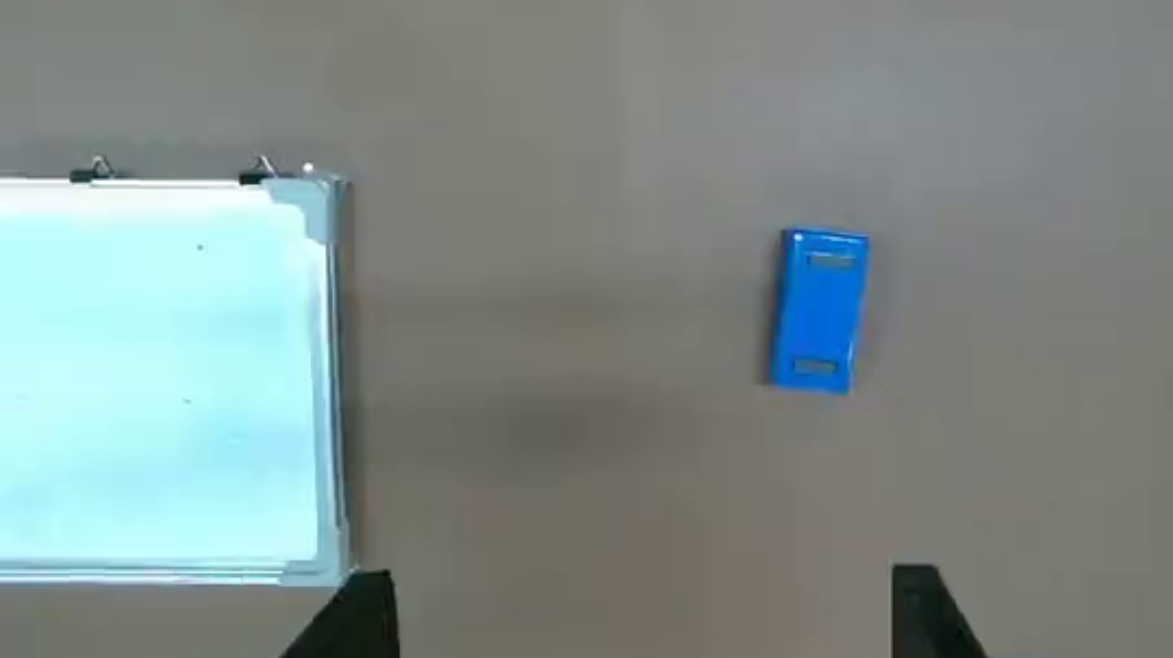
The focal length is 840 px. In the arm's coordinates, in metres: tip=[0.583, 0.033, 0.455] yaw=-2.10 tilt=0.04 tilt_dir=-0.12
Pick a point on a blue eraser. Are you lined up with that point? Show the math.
Blue eraser: at (822, 261)
Spot straight below the gripper: (698, 303)
Offset right in the picture ≈ 0.084 m
Offset up in the picture ≈ 0.031 m
Picture right, in the arm's axes = (cos(yaw), sin(yaw)) = (cos(-2.10), sin(-2.10)) = (-0.505, -0.863)
Picture up, in the arm's axes = (-sin(yaw), cos(yaw)) = (0.863, -0.505)
Move = offset right × picture right + offset up × picture up = 0.084 × (-0.505, -0.863) + 0.031 × (0.863, -0.505) = (-0.016, -0.088) m
Target = tip + move = (0.583, 0.033) + (-0.016, -0.088) = (0.567, -0.055) m
Length of the move = √((-0.016)² + (-0.088)²) = 0.089 m
Lined up (within 0.02 m)? 0.089 ≥ 0.02, so no
